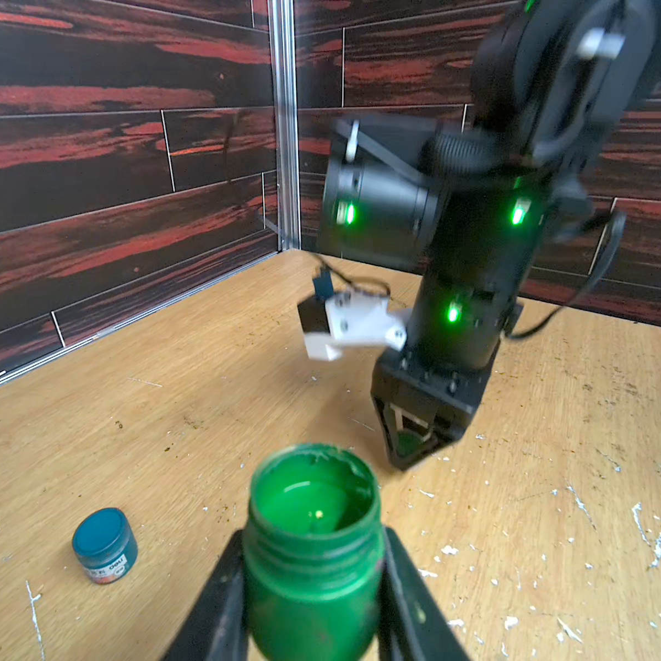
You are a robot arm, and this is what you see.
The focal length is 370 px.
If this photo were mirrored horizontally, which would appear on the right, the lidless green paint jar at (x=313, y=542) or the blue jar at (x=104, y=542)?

the blue jar

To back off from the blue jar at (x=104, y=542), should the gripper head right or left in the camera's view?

right

